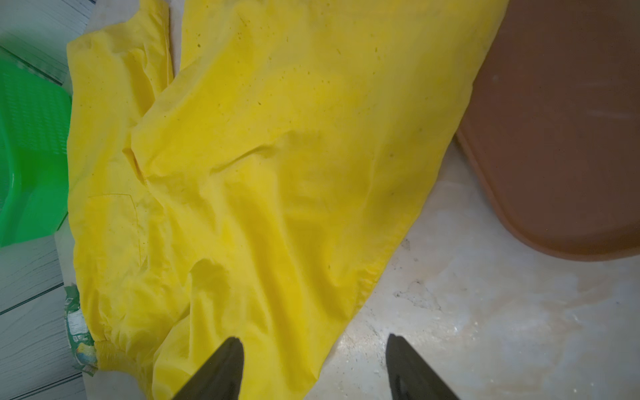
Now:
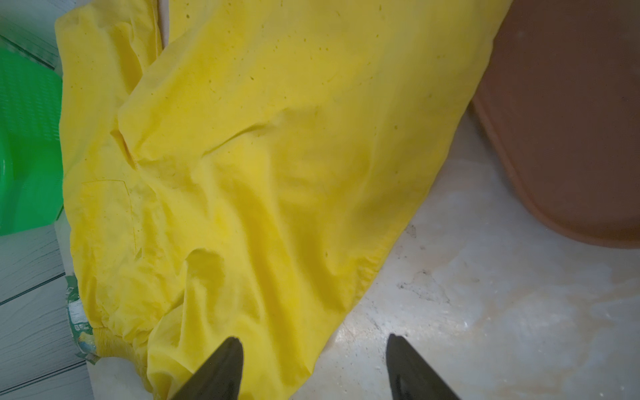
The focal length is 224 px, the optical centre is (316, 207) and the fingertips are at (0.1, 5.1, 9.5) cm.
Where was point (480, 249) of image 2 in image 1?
[467, 261]
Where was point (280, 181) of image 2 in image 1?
[286, 199]
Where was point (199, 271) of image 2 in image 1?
[206, 284]
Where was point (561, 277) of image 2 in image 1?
[536, 286]
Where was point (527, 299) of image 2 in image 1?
[508, 305]
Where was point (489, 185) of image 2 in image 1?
[473, 204]
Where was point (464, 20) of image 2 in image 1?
[447, 66]
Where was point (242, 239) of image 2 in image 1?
[248, 251]
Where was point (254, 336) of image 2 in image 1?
[262, 345]
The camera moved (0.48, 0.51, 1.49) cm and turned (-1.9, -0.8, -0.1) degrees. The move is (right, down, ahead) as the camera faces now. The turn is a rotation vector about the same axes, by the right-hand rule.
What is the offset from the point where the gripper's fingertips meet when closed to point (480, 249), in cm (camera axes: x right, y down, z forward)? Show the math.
In image 1: (467, 261)
Lens distortion: small
Corrected for the turn = (467, 261) rotated by (1.9, 0.8, 0.1) degrees = (470, 254)
Disparity in x = 470 - 480 = -10 px
Pixels from centre = 470 - 316 = 154 px
Depth = (focal length * move right - pixels from centre * move ahead) / disparity = (224 * 0.48 - 154 * 1.49) / (-10) = (107.52 - 229.46) / (-10) = -121.94 / (-10) = 12.2 cm
Right of the camera ~ 9.0 cm
Down from the camera ~ 2.1 cm
From the fingertips = (right, down, depth) - fingertips = (9.0, 2.1, 12.2) - (0.1, 5.1, 9.5) = (8.9, -3.0, 2.7) cm
Between the fingers? no
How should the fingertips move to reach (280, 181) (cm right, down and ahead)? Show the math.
In image 1: (286, 199)
Lens distortion: small, but non-square pixels can throw off triangulation
Depth by eye ~ 17.5 cm
Right of the camera = (x - centre x) * depth / focal length = (280 - 316) * 17.5 / 224 = -2.8 cm
Down from the camera = (y - centre y) * depth / focal length = (181 - 207) * 17.5 / 224 = -2.0 cm
From the fingertips = (right, down, depth) - fingertips = (-2.8, -2.0, 17.5) - (0.1, 5.1, 9.5) = (-2.9, -7.1, 8.0) cm
Between the fingers? no
